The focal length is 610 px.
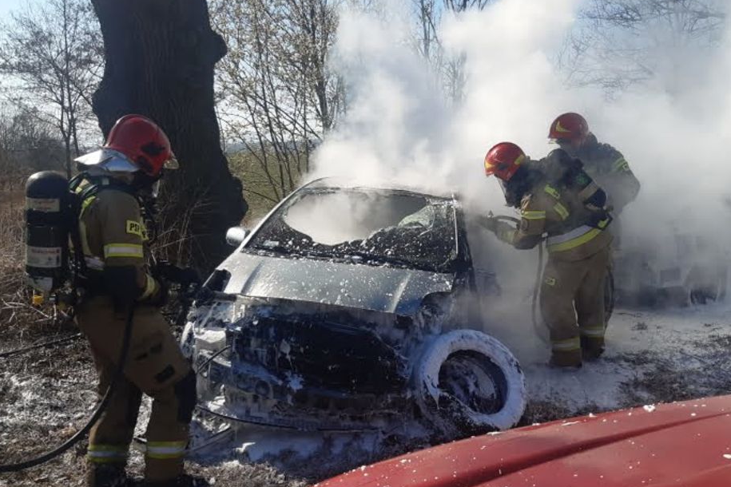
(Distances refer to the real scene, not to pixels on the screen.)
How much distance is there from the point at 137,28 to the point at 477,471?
273 inches

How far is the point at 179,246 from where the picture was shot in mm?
7464

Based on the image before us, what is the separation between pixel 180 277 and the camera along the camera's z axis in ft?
12.2

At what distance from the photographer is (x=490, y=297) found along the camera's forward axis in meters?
4.87

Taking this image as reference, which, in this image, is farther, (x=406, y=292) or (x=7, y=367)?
(x=7, y=367)

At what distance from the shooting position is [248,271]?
428cm

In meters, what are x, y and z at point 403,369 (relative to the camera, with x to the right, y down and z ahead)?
(0.23, 0.75, 3.65)

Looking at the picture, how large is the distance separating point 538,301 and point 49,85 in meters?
19.5

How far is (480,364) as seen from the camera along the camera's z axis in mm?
4040

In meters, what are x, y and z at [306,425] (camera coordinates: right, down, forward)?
(-0.35, 1.09, 3.65)

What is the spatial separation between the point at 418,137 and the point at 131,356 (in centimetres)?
475

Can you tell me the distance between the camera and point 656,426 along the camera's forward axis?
202 centimetres

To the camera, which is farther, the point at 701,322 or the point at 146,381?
the point at 701,322

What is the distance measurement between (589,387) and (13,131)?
21577mm

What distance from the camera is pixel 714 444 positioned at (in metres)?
1.79

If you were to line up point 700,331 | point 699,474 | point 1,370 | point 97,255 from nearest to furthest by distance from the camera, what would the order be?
point 699,474, point 97,255, point 1,370, point 700,331

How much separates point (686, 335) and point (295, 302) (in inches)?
171

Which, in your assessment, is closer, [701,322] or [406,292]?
[406,292]

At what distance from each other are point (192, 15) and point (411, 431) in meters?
5.85

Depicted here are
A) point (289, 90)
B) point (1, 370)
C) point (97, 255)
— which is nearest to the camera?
point (97, 255)

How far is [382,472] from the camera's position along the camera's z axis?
2058 mm

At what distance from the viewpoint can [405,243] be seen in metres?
4.59

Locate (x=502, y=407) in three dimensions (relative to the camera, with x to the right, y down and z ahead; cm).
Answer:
(88, 106, 388)
